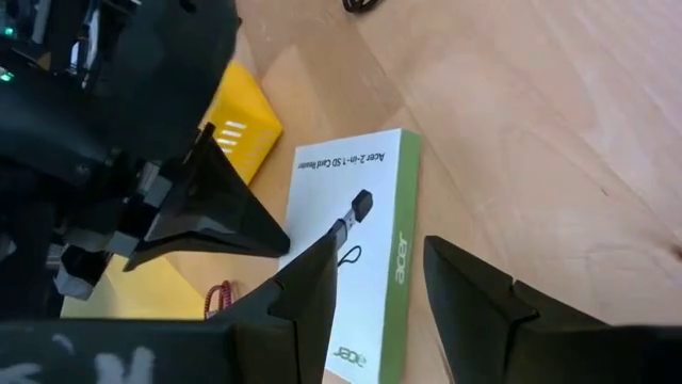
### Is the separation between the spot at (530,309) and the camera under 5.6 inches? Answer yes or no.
Yes.

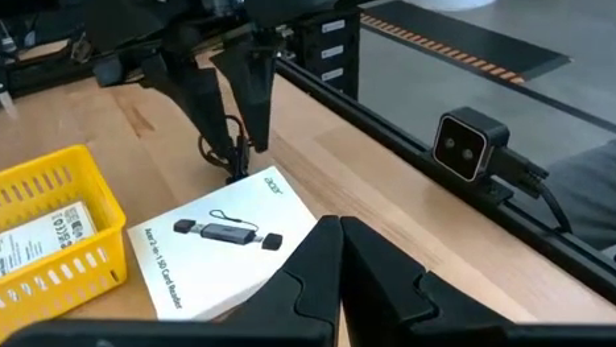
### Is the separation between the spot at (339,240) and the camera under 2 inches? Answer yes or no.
No.

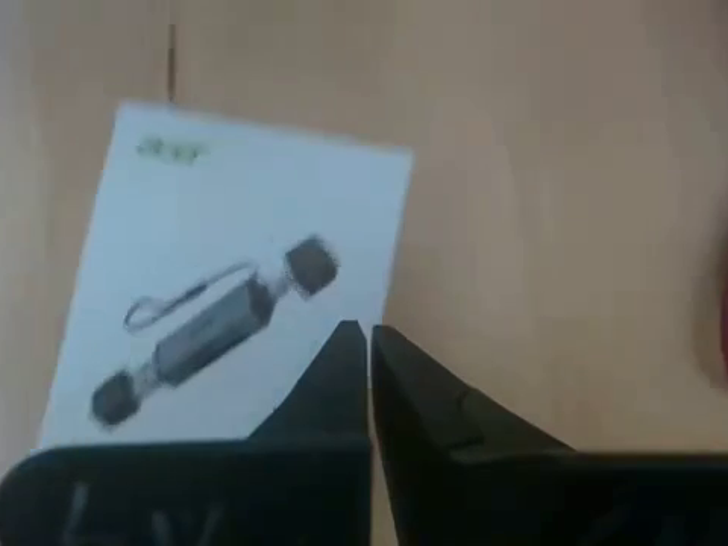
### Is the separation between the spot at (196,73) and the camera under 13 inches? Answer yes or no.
Yes.

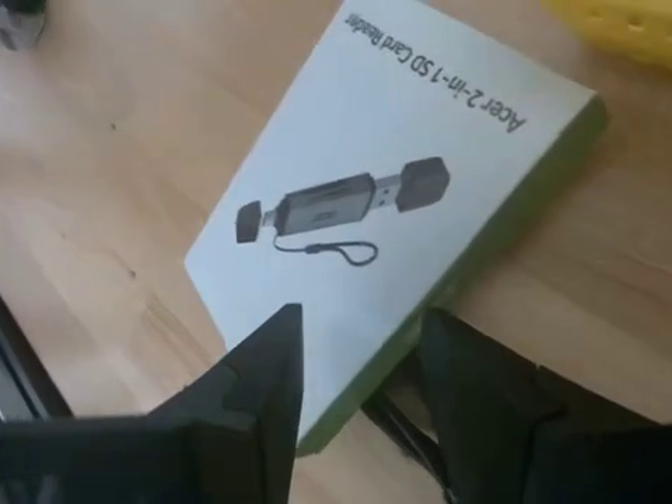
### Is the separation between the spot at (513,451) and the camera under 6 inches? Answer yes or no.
Yes.

